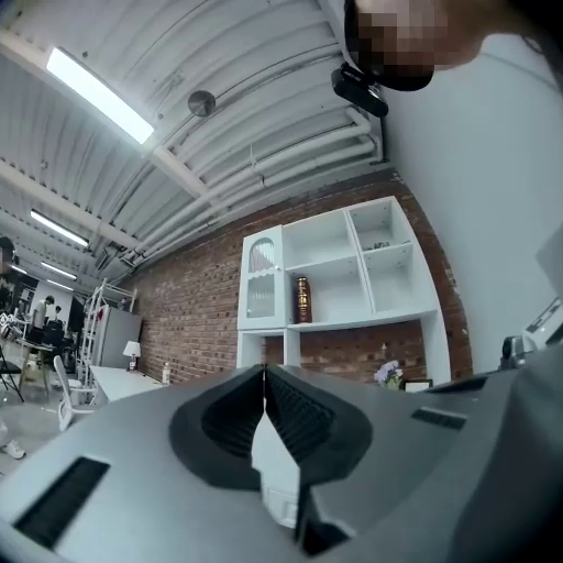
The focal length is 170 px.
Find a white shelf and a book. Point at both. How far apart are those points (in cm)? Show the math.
White shelf: at (343, 322), depth ~ 68.1 cm
Book: at (301, 299), depth ~ 88.6 cm
Difference across the image ~ 16.7 cm
Depth difference = 88.6 - 68.1 = 20.5 cm
Straight-line distance = sqrt(difference across the image**2 + depth difference**2) = sqrt(16.7**2 + 20.5**2) = 26.4 cm
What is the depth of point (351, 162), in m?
1.142
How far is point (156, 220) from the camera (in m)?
2.259
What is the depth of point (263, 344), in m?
1.100
